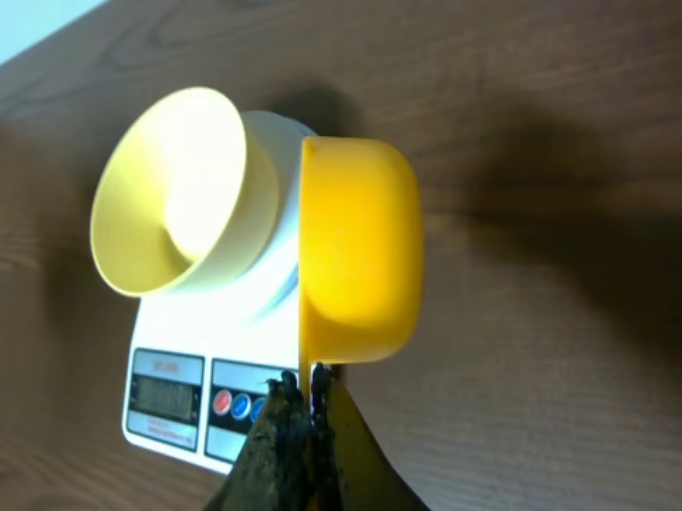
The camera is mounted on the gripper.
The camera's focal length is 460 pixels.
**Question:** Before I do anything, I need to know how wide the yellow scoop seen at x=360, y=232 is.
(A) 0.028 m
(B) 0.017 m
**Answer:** A

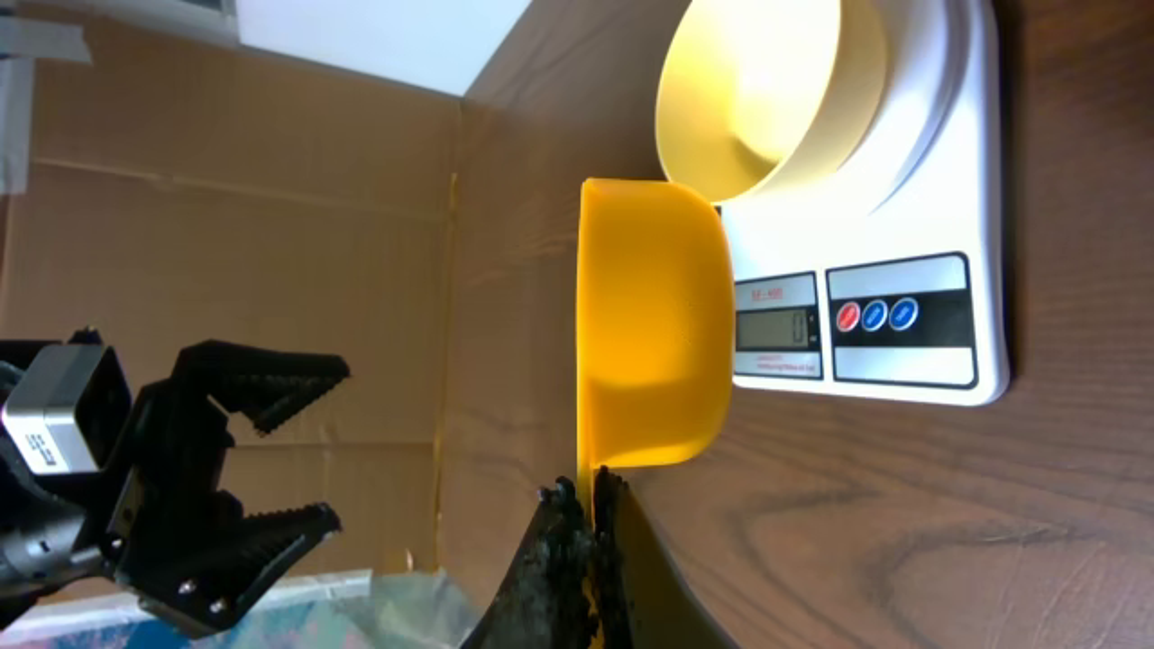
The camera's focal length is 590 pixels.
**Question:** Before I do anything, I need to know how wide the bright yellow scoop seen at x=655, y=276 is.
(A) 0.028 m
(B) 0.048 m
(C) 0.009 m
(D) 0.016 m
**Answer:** A

